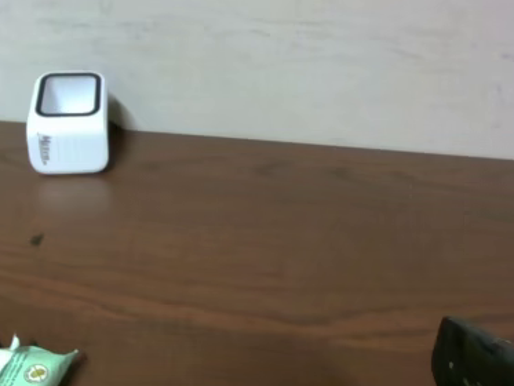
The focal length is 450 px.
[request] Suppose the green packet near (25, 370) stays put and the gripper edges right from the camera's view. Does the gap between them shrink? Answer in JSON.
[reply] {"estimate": "no"}
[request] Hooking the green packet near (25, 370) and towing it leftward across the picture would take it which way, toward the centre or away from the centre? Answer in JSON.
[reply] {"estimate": "away from the centre"}
